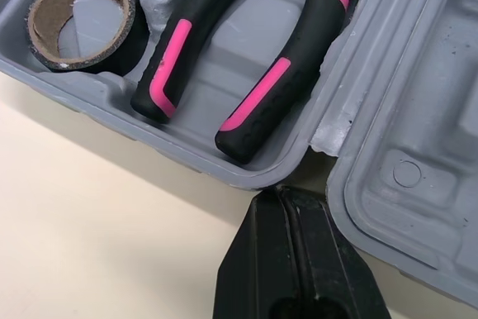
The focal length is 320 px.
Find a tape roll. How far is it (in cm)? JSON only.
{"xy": [49, 13], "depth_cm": 11.6}
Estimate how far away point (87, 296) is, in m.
0.102
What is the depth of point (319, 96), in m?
0.086
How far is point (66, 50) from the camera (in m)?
0.117
